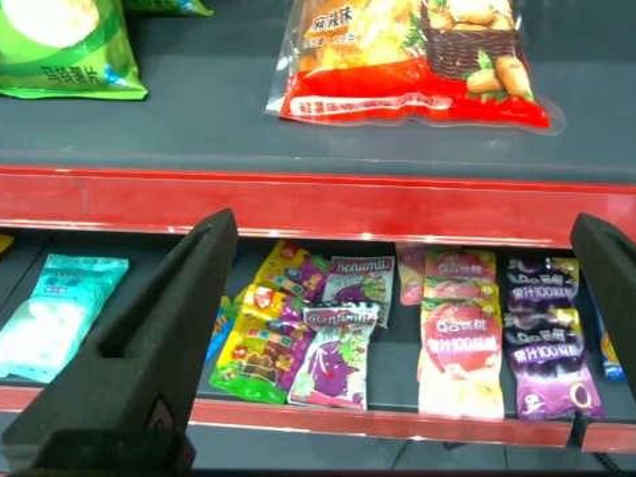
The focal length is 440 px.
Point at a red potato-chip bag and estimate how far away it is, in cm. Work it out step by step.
Position in the image: (391, 60)
Endpoints: (280, 57), (526, 66)
Size in pixels = sqrt((526 - 280)**2 + (66 - 57)**2) = 246 px
Real size ~ 16.4 cm
Distance from the camera = focal length * real size / size in pixels = 440 * 16.4 / 246 = 29.3 cm
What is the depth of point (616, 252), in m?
0.107
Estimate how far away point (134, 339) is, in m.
0.082
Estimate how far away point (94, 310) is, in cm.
66.2
